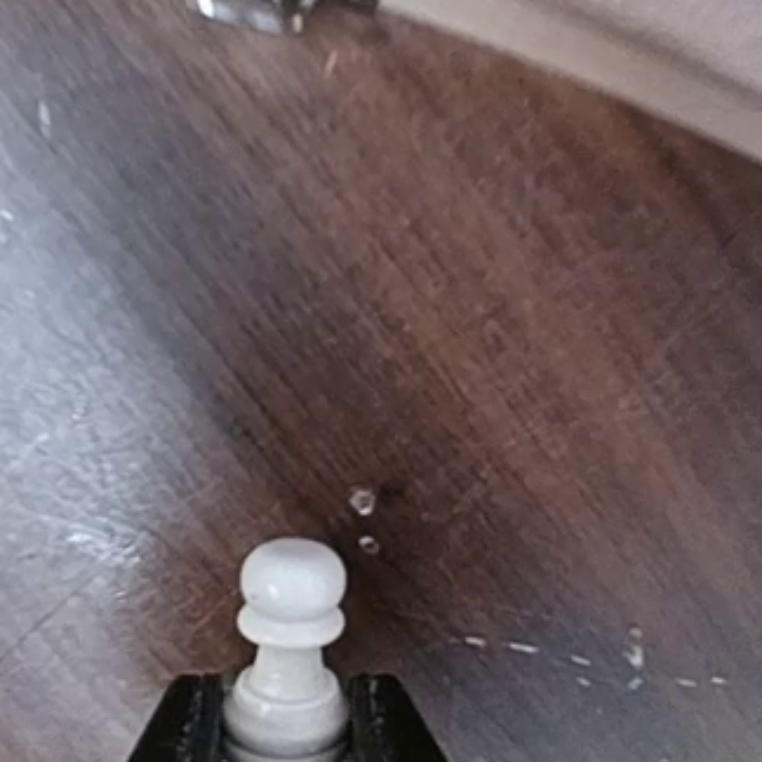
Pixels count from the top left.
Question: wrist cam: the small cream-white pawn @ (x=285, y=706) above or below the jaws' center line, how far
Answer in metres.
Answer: 0.011 up

